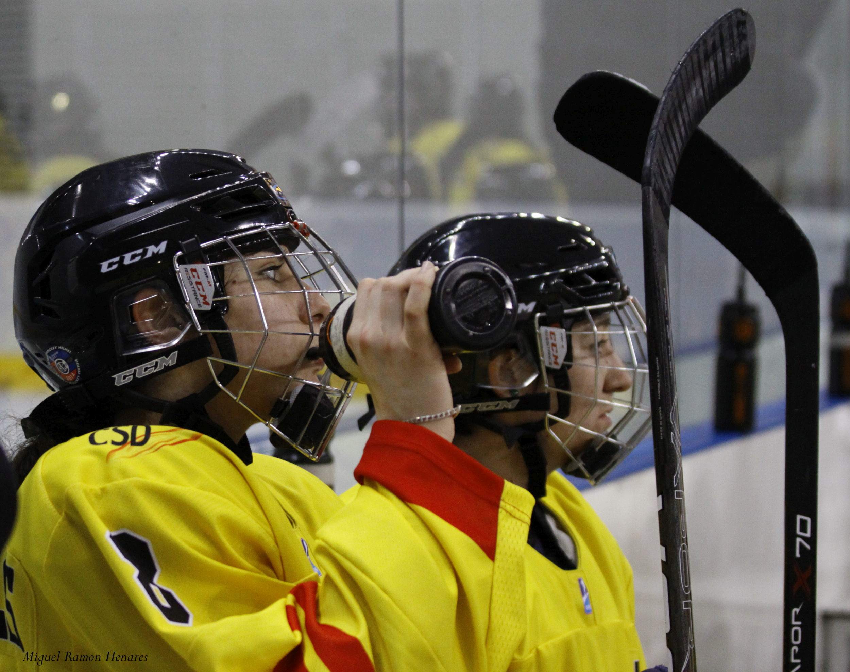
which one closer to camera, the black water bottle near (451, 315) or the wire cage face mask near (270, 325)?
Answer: black water bottle
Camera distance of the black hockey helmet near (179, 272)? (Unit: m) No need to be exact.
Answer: 1.4
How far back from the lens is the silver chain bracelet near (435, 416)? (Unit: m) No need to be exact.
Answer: 1.2
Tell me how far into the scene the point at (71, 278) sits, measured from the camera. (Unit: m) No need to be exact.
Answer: 1.4
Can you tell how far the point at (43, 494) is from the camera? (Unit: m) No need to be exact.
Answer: 1.2
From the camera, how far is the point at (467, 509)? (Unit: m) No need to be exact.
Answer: 1.2
